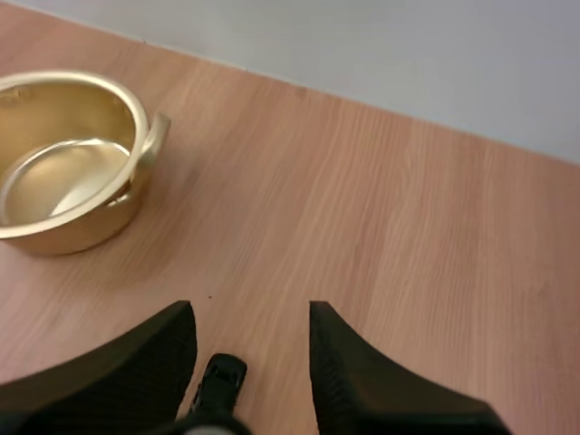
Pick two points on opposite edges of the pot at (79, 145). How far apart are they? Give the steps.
True span ≈ 14.4 cm
Edges: (84, 72), (84, 248)
Span in pixels = 248 − 72 = 176 px
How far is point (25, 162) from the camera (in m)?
0.32
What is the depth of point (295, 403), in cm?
24.3
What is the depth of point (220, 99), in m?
0.39
